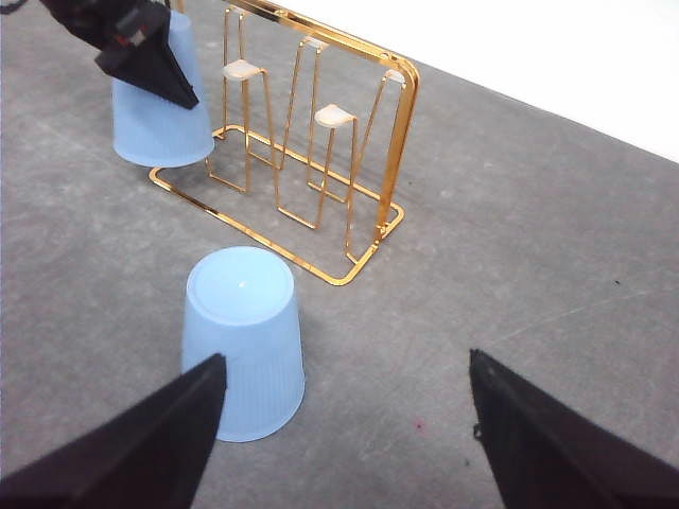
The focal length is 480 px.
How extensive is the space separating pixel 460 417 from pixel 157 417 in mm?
288

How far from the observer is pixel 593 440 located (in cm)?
8.2

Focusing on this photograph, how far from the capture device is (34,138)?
19.09 inches

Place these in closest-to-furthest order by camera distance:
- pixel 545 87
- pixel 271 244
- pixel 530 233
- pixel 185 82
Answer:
1. pixel 185 82
2. pixel 271 244
3. pixel 530 233
4. pixel 545 87

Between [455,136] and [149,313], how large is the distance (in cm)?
41.7

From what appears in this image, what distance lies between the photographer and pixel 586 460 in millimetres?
76

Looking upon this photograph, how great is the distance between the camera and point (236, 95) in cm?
59.5

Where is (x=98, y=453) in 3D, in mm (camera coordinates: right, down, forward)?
(-40, 32, 78)

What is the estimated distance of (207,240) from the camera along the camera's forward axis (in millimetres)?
422

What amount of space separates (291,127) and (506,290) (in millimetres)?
307

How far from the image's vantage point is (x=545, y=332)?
403 mm

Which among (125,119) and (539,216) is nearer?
(125,119)

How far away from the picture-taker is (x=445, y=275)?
1.420 ft

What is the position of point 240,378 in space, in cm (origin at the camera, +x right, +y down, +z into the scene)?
(-6.0, 6.9, 26.5)

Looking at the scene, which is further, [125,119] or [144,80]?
[125,119]

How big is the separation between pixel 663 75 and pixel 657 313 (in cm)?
32.2

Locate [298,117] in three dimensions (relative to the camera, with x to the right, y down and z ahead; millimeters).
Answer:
(-61, -165, 581)

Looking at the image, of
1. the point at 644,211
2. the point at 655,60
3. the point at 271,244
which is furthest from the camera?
the point at 655,60

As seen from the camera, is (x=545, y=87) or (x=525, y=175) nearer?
(x=525, y=175)

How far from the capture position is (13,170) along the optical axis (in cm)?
44.8

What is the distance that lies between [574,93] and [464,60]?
6.34 inches

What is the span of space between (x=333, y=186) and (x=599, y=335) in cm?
28.3

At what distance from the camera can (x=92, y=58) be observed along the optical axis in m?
0.61
